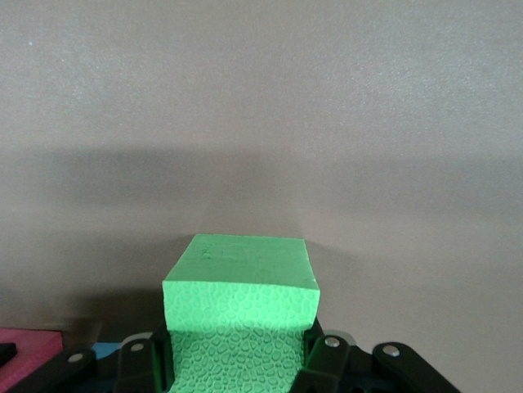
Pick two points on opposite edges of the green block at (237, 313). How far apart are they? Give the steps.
Physical size ≈ 5.7 cm
Edge pixels: (165, 313), (315, 313)
Apparent size = 315 - 165 = 150 px
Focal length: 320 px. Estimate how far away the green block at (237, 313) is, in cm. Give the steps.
Distance = focal length × physical size / apparent size = 320 × 5.7 / 150 = 12.2 cm
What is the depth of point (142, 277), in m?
0.182
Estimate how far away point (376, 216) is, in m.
0.170
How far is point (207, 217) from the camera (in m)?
0.173
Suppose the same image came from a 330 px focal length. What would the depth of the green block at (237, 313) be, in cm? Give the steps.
Distance = focal length × physical size / apparent size = 330 × 5.7 / 150 = 12.5 cm
